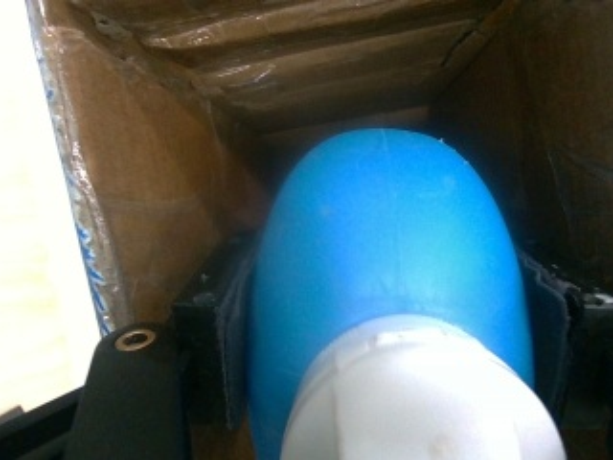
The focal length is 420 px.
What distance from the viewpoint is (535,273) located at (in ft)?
0.258

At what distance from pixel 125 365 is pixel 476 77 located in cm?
13.8

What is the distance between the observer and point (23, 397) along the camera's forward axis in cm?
27.9

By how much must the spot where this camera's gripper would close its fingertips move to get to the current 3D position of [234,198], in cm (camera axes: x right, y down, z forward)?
(-4.2, -1.8, 3.2)

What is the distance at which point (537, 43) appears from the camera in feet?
0.324

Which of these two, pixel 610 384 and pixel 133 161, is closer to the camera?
pixel 610 384

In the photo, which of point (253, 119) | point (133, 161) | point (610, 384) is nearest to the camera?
point (610, 384)

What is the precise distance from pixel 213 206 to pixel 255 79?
50mm

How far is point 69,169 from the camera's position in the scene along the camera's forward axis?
0.245ft

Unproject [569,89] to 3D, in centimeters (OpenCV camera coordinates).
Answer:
(5.9, -3.1, 8.8)

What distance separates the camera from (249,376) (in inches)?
3.19

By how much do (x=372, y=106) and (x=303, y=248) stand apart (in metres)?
0.135

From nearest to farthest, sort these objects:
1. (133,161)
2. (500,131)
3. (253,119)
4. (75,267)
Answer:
(133,161) → (500,131) → (253,119) → (75,267)

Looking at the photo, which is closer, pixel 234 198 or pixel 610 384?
pixel 610 384

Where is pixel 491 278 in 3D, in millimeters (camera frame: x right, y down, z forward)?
(35, 9, 76)

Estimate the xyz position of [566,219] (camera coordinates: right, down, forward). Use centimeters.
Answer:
(5.3, -0.2, 8.0)

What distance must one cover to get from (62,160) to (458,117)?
0.466ft

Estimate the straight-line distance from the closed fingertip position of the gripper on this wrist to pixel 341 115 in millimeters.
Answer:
113

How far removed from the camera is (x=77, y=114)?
0.075 metres

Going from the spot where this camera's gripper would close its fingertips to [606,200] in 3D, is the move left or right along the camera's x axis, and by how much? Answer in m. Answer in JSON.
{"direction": "right", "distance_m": 0.044}

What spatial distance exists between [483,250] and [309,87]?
101 mm

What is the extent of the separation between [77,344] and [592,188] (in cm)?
28.2

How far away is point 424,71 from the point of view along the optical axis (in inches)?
6.05

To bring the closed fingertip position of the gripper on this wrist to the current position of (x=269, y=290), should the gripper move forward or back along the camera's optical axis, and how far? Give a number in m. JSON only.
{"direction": "back", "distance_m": 0.031}

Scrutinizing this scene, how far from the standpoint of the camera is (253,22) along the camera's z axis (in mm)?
104

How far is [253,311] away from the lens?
83mm

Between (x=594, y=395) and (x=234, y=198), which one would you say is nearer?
(x=594, y=395)
